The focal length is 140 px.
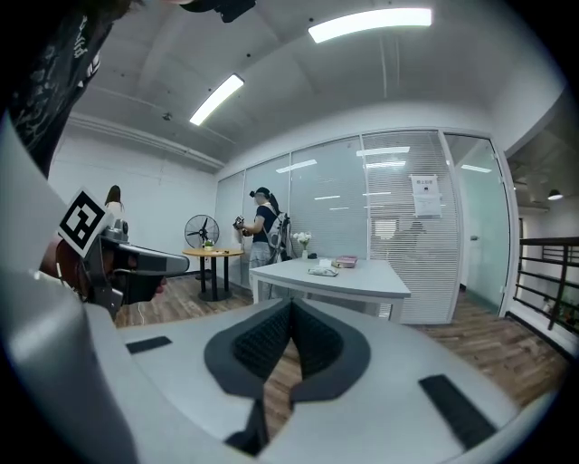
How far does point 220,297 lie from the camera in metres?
2.017

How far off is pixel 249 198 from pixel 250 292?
5.982 feet

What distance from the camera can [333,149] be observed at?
176.7cm

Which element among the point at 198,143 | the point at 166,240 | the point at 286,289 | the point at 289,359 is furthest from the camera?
the point at 198,143

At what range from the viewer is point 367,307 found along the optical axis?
1.394 meters

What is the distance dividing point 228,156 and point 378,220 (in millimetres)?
3754

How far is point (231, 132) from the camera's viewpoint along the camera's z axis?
116.97 inches

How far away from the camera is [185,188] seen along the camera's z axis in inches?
111.00

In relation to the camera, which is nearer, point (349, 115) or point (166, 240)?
point (349, 115)

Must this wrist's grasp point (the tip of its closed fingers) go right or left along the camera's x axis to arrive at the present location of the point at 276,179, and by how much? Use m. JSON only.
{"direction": "left", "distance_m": 0.259}

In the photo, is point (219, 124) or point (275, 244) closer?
point (275, 244)

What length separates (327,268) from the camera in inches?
35.12

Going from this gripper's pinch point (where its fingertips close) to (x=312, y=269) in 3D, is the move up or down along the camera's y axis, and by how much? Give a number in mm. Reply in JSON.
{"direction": "down", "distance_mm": 209}

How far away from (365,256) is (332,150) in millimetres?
1514

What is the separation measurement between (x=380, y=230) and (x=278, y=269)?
1.232 metres

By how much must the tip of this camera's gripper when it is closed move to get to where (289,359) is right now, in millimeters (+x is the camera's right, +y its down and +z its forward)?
(-16, 1062, 835)

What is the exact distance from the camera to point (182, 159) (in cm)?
269.5

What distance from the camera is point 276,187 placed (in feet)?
7.455

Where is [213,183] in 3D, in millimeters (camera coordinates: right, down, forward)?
(-2206, -1371, 3465)

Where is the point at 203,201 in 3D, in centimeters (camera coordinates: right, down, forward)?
(-233.1, -79.4, 319.5)

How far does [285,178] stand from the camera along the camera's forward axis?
85.94 inches

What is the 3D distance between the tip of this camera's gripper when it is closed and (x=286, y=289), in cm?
213.9

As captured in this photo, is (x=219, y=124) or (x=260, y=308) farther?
(x=219, y=124)

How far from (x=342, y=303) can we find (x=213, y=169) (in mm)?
4414

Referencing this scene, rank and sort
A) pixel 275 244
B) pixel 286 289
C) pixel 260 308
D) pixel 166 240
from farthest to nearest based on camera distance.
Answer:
1. pixel 166 240
2. pixel 286 289
3. pixel 275 244
4. pixel 260 308

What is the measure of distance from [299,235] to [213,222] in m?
2.736

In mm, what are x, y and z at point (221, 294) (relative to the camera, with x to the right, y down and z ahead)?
(-1235, 1106, 2120)
